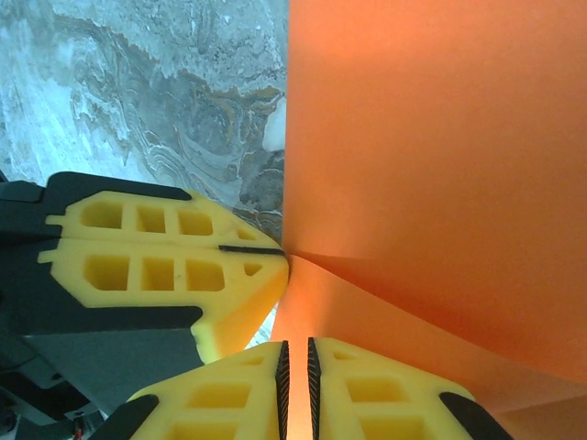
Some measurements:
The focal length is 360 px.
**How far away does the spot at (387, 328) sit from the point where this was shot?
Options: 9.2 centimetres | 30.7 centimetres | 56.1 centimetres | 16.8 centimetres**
9.2 centimetres

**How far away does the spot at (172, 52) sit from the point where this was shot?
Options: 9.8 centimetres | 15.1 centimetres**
15.1 centimetres

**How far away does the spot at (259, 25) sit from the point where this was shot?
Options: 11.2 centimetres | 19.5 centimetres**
11.2 centimetres

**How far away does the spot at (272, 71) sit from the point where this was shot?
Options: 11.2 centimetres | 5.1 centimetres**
11.2 centimetres

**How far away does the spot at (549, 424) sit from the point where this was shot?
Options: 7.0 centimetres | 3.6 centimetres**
7.0 centimetres

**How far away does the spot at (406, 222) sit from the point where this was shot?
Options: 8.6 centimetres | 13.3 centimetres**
8.6 centimetres

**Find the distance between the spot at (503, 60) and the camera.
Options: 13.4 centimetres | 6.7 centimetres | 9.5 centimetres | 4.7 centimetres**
6.7 centimetres

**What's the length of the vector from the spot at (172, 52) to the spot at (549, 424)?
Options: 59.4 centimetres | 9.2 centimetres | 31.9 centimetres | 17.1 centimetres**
17.1 centimetres

